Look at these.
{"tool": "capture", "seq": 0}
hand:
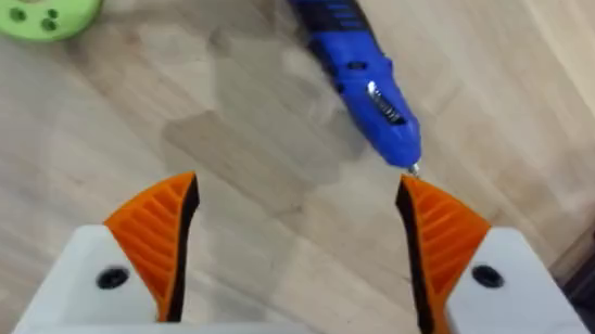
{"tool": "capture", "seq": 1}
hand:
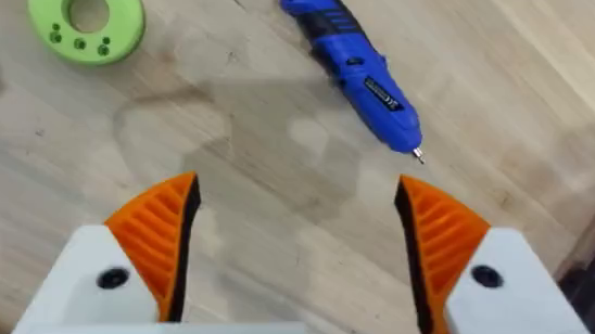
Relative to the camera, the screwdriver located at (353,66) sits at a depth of 34.5 cm.
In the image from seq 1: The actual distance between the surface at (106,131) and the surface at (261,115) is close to 14.4 cm.
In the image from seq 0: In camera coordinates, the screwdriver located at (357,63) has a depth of 31.3 cm.
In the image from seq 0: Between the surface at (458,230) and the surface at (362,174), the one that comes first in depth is the surface at (458,230).
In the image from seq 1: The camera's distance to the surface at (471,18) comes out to 42.7 cm.
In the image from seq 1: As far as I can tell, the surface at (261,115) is 39.5 cm from the camera.
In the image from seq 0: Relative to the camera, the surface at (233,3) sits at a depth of 31.9 cm.
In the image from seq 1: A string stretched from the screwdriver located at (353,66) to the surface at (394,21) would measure 10.0 cm.
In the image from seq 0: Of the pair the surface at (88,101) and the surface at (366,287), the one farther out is the surface at (366,287).
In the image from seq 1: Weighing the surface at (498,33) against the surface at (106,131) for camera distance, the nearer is the surface at (106,131).
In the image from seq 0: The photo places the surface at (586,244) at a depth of 54.1 cm.
